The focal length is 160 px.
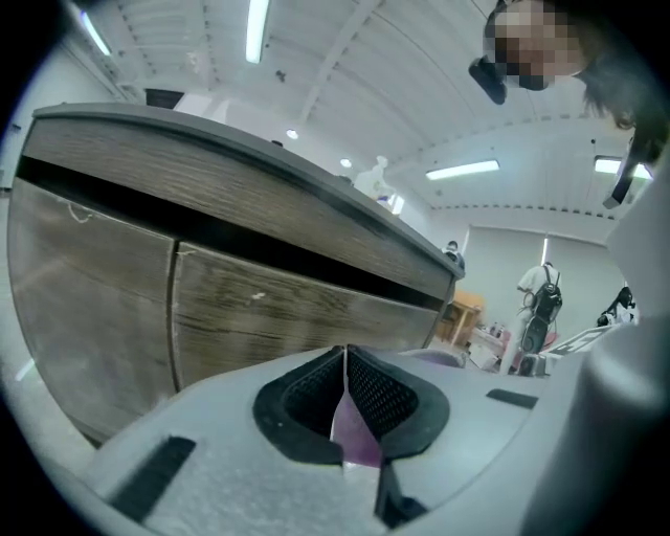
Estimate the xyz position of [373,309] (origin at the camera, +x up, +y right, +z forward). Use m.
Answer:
(-0.052, 0.039, 0.186)

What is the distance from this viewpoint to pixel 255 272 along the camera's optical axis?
122mm

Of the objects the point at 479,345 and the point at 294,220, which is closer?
the point at 294,220

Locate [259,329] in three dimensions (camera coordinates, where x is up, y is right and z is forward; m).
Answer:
(-0.059, -0.076, 0.132)

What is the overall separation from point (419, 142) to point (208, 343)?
3.096 metres

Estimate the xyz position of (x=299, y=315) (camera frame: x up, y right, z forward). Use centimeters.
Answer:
(-4.8, -4.0, 14.7)

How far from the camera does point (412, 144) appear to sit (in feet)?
6.899

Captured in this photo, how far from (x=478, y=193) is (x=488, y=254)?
50.88 inches

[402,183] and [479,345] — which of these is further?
[402,183]

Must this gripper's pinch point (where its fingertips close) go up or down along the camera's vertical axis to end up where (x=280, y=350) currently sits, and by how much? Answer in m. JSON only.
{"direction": "down", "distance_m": 0.033}

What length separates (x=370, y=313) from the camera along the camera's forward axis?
186 millimetres

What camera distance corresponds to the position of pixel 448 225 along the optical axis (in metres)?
3.429

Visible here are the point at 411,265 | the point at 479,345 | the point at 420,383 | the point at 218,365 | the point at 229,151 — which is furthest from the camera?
the point at 479,345

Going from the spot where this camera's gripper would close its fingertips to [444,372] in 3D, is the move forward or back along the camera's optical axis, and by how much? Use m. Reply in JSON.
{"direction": "back", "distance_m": 0.046}

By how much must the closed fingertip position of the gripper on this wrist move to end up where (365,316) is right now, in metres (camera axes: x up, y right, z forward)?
(-0.007, 0.022, 0.074)

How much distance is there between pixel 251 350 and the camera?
0.435 feet

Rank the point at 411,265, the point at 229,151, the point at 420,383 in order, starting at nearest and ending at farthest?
the point at 420,383
the point at 229,151
the point at 411,265

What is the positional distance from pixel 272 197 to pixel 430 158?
10.010 feet

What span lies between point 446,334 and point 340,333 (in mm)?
3081

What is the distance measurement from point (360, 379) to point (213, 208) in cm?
15.1

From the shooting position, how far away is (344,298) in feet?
0.542

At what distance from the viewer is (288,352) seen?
0.150 m

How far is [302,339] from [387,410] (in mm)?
113

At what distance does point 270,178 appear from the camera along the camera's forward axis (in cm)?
10.6

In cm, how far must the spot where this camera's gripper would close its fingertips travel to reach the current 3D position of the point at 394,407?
5.6

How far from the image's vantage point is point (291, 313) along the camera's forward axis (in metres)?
0.143

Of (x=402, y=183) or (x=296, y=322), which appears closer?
(x=296, y=322)
